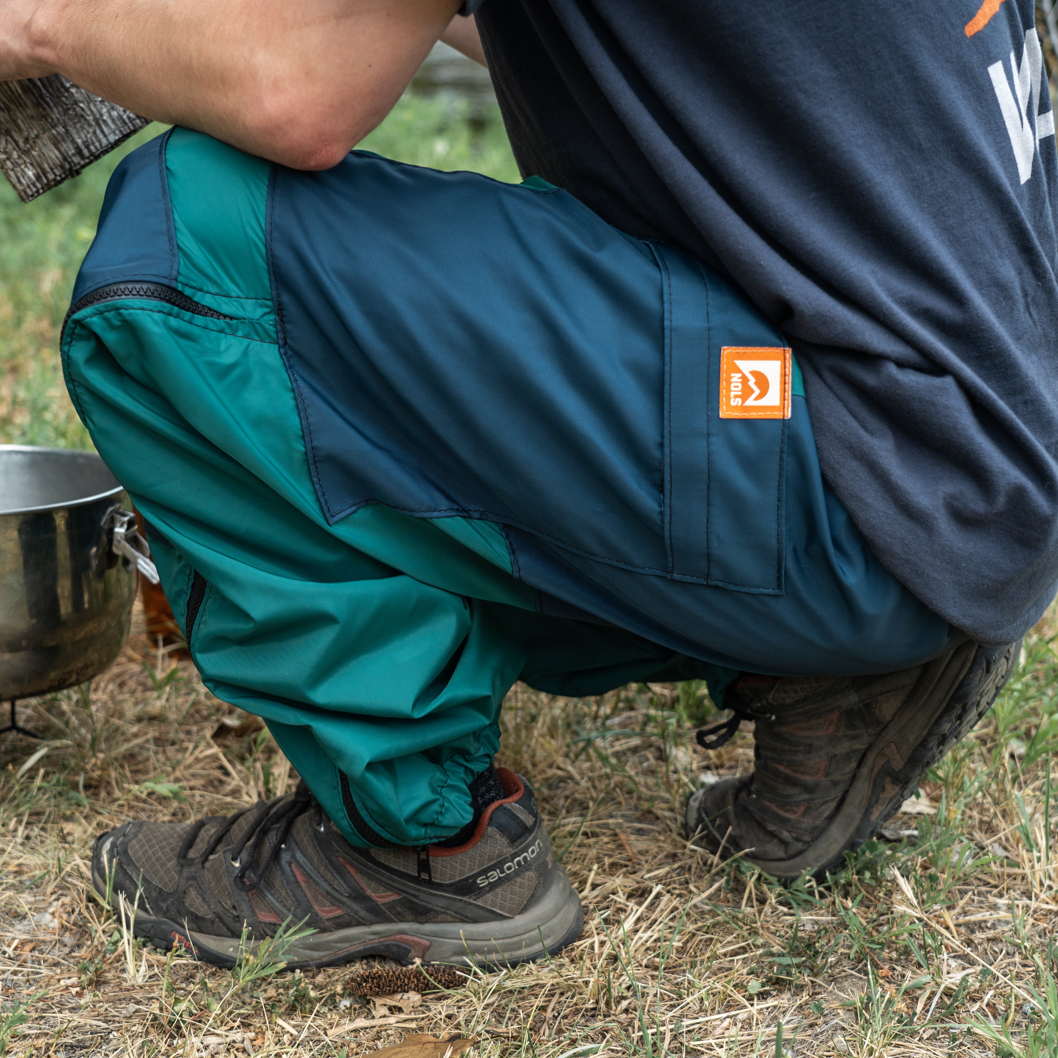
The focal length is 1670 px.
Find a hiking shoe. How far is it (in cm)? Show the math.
Location: (342, 887)
Edges: (92, 878), (574, 895)
Size in the image = √((574 − 92)² + (895 − 878)²) = 482 px
Real size ≈ 30.4 cm
Distance from the camera = focal length × real size ÷ size in the image = 1670 × 30.4 ÷ 482 = 105.3 cm
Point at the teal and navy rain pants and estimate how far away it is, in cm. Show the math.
Location: (450, 466)
Edges: (75, 294), (913, 662)
Size in the image = √((913 − 75)² + (662 − 294)²) = 915 px
Real size ≈ 51.4 cm
Distance from the camera = focal length × real size ÷ size in the image = 1670 × 51.4 ÷ 915 = 93.8 cm
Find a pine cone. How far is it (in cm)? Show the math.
Location: (404, 980)
Edges: (345, 983), (469, 975)
Size in the image = √((469 − 345)² + (983 − 975)²) = 124 px
Real size ≈ 7.6 cm
Distance from the camera = focal length × real size ÷ size in the image = 1670 × 7.6 ÷ 124 = 102.4 cm
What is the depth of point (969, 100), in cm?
89.5
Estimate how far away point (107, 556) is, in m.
1.159
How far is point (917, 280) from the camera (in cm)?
89.8
